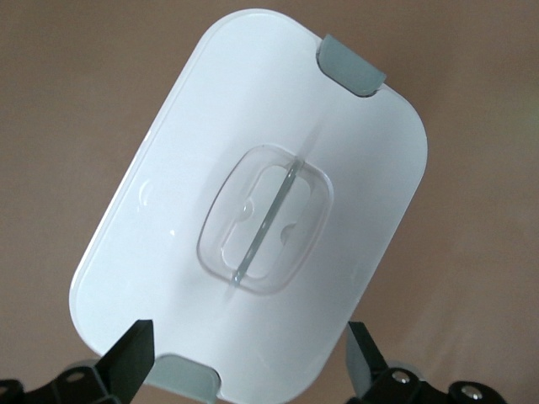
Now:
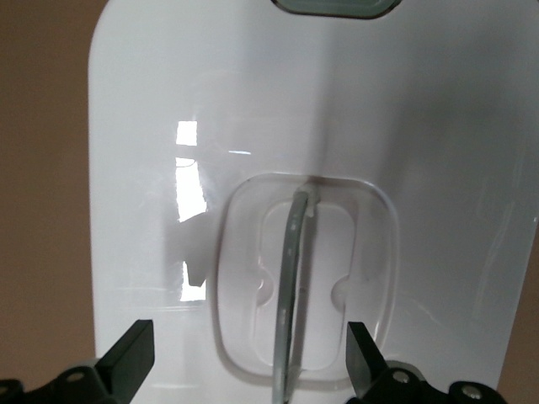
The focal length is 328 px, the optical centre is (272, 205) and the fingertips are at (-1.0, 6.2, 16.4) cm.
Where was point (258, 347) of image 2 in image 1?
[225, 249]
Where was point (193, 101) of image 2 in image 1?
[255, 87]
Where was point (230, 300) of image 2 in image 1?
[220, 210]
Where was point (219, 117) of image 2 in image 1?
[265, 104]
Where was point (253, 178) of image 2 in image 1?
[267, 145]
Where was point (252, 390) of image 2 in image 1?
[207, 277]
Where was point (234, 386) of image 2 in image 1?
[196, 270]
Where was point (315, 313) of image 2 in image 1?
[268, 239]
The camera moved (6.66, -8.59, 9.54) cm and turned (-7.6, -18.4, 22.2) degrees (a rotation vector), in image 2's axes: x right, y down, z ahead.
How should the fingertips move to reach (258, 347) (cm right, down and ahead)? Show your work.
Same point in image 1: (225, 249)
Lens distortion: small
With the camera's turn undone = (225, 249) rotated by (7.6, 18.4, -22.2) degrees = (341, 200)
Shift in y = 200 − 347 = -147 px
Pixels from centre = 200 − 205 = -5 px
Depth = (focal length × move down − pixels from centre × move ahead) / shift = (328 × (-8.59) − (-5) × 9.54) / (-147) = (-2817.52 − (-47.7)) / (-147) = -2769.82 / (-147) = 18.8 cm
Right of the camera = (x − centre x) × depth / focal length = (258 − 272) × 18.8 / 328 = -0.8 cm
Down from the camera = (y − centre y) × depth / focal length = (347 − 205) × 18.8 / 328 = 8.1 cm
Offset = (right, down, depth) − fingertips = (-0.8, 8.1, 18.8) − (-1.0, 6.2, 16.4) = (0.2, 1.9, 2.4) cm
If I closed now, would that point be between the fingertips? no
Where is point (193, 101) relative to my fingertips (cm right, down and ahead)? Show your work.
Same point in image 1: (255, 87)
Lens distortion: small
With the camera's turn undone = (255, 87) rotated by (7.6, 18.4, -22.2) degrees = (306, 30)
Shift in x = 306 − 193 = 113 px
Pixels from centre = 306 − 272 = 34 px
Depth = (focal length × move right − pixels from centre × move ahead) / shift = (328 × 6.66 − 34 × 9.54) / 113 = (2184.48 − 324.36) / 113 = 1860.12 / 113 = 16.5 cm
Right of the camera = (x − centre x) × depth / focal length = (193 − 272) × 16.5 / 328 = -4.0 cm
Down from the camera = (y − centre y) × depth / focal length = (101 − 205) × 16.5 / 328 = -5.2 cm
Offset = (right, down, depth) − fingertips = (-4.0, -5.2, 16.5) − (-1.0, 6.2, 16.4) = (-3.0, -11.4, 0.1) cm
If I closed now, would that point be between the fingertips? no
